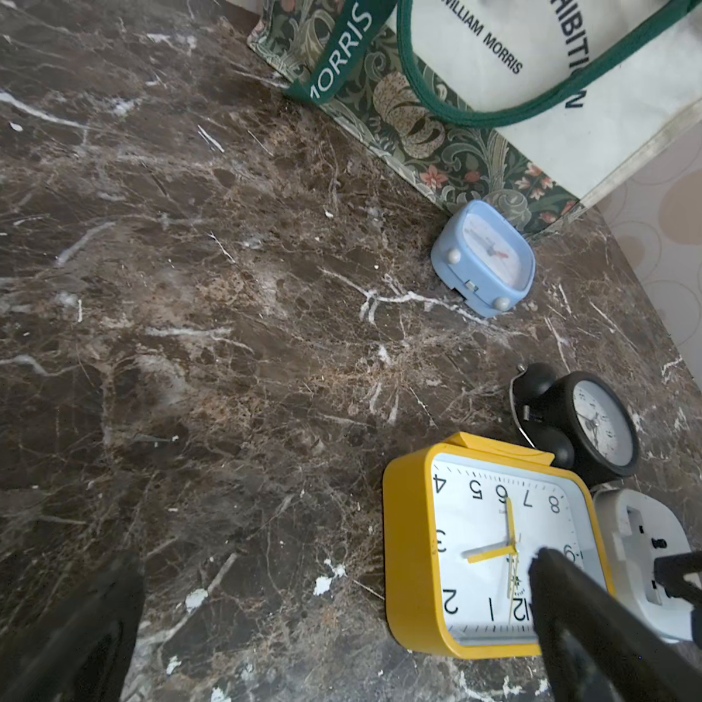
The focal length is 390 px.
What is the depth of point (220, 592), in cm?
18.3
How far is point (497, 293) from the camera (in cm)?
34.3
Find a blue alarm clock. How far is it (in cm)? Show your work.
Position in the image: (482, 257)
Opposite edges: (447, 223), (522, 298)
Apparent size = sqrt((522 - 447)**2 + (298 - 223)**2) = 106 px
Actual size ~ 9.0 cm
Depth = focal length * actual size / apparent size = 390 * 9.0 / 106 = 33.1 cm
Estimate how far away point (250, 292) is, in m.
0.258
